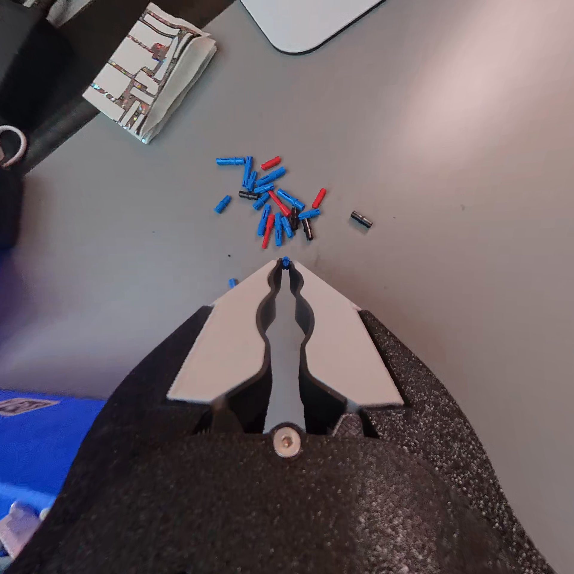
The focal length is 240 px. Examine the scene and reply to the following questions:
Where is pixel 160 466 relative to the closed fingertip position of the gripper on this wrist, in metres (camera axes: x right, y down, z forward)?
(-0.025, 0.050, -0.105)

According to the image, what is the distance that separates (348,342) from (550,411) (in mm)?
156

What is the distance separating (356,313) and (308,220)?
0.10 m

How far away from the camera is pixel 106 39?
0.23 meters

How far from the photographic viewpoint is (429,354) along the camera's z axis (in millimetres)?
156

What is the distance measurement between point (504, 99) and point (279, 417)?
0.27 metres

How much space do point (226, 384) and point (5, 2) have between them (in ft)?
1.34

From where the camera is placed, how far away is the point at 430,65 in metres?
0.18

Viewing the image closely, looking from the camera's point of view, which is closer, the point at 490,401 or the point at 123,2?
the point at 490,401

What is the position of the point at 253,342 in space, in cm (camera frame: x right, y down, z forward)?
(-1.1, 1.9, 8.1)

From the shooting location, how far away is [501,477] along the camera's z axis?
141 mm

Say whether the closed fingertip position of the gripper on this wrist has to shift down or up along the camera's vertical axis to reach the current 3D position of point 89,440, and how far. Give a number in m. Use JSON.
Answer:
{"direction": "down", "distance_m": 0.050}

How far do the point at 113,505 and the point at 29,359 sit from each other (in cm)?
25.5

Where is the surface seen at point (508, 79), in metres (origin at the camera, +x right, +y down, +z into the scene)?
(0.152, -0.142, 0.165)

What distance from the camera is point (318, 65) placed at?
0.19 metres

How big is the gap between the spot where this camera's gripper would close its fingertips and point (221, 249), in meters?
0.07

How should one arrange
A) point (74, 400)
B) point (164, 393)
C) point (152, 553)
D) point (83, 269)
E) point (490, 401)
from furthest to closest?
point (83, 269), point (74, 400), point (490, 401), point (164, 393), point (152, 553)

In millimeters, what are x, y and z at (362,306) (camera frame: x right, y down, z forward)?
(52, 14, 166)

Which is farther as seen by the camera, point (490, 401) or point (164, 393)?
point (490, 401)

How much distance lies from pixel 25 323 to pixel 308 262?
25.5cm

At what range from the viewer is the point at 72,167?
0.735 feet

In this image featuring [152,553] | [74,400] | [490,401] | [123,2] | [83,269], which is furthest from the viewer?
[123,2]

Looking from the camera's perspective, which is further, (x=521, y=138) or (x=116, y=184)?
(x=116, y=184)

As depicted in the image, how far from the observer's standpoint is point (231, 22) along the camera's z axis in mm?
210

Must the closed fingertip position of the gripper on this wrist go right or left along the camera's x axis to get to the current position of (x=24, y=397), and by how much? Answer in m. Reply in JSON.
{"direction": "left", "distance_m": 0.202}

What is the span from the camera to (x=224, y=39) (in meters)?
0.21

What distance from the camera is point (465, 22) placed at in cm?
17.5
